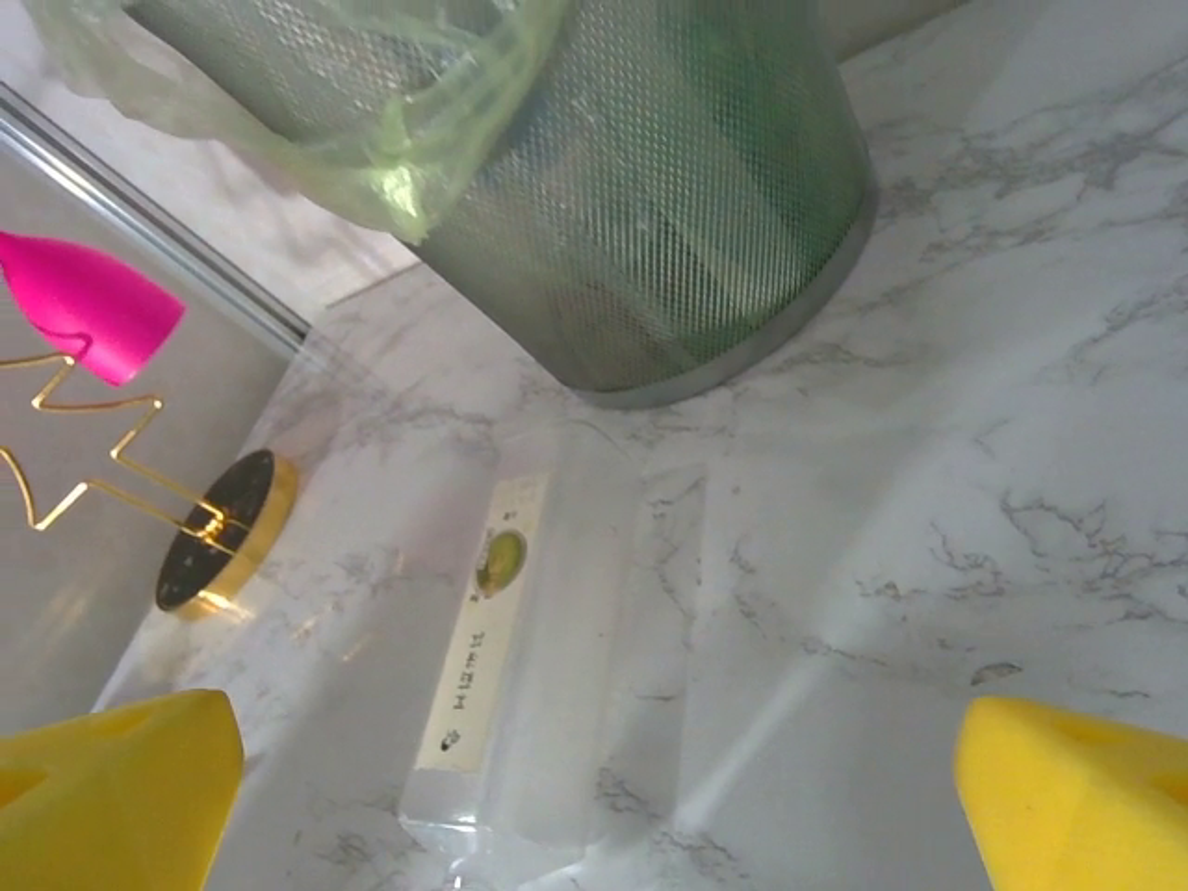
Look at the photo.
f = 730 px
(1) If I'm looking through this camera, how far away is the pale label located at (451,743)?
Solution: The depth is 25.7 cm.
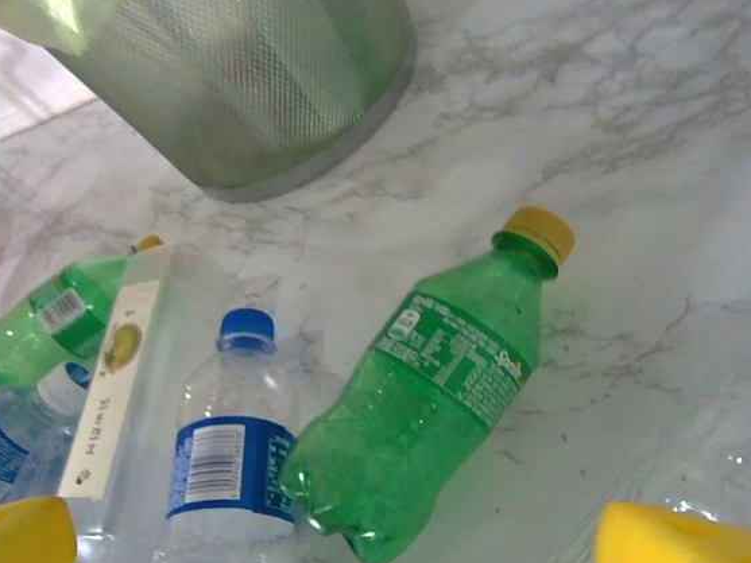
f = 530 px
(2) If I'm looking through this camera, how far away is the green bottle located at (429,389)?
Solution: The depth is 19.4 cm.
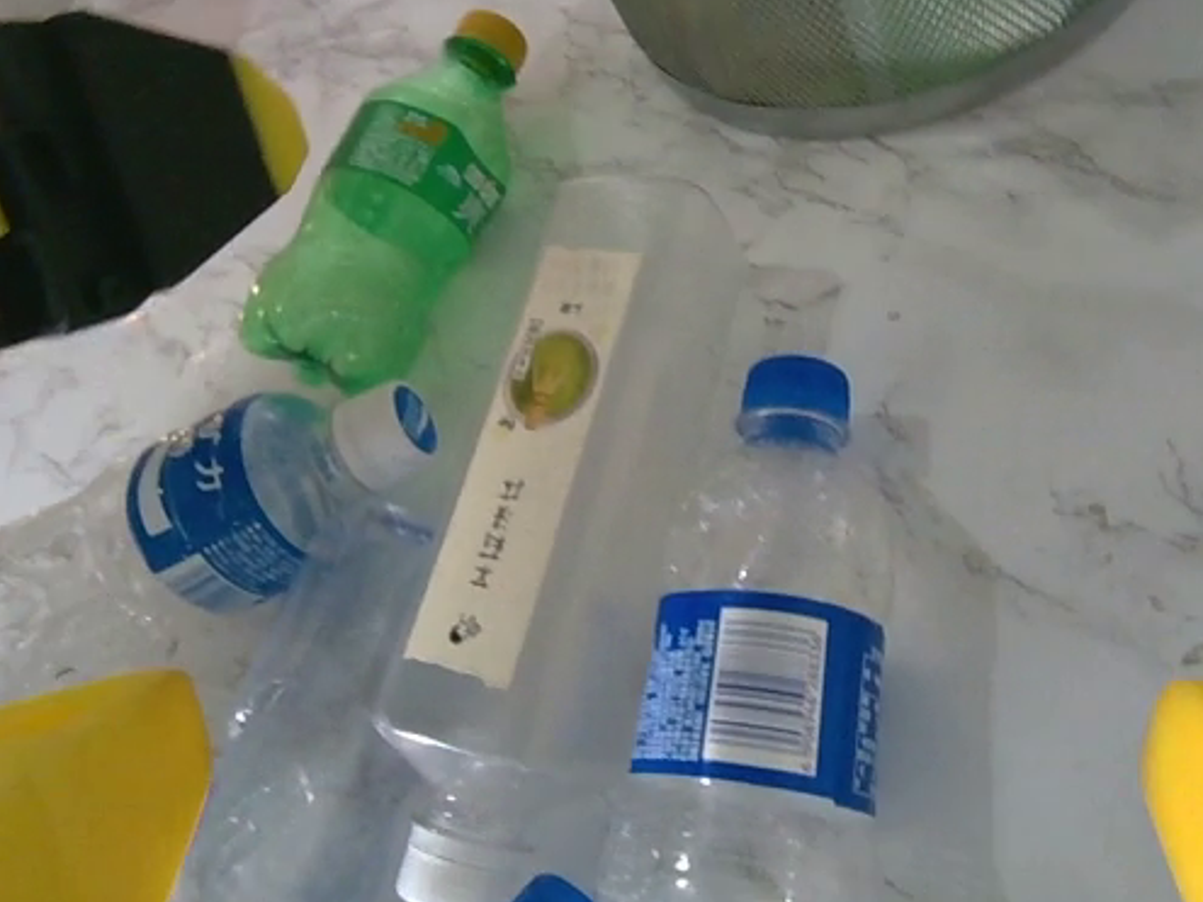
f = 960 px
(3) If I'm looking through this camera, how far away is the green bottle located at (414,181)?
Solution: The depth is 33.5 cm.
